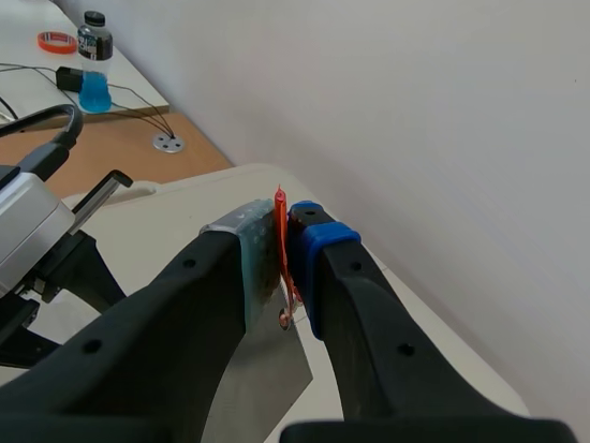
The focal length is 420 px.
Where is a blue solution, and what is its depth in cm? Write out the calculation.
Location: (94, 96)
Edge pixels: (95, 72), (95, 112)
Apparent span = 112 - 72 = 40 px
Physical span ~ 9.4 cm
Depth = focal length * physical span / apparent span = 420 * 9.4 / 40 = 98.7 cm
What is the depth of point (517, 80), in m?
0.549
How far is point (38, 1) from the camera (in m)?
1.304
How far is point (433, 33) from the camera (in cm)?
60.8
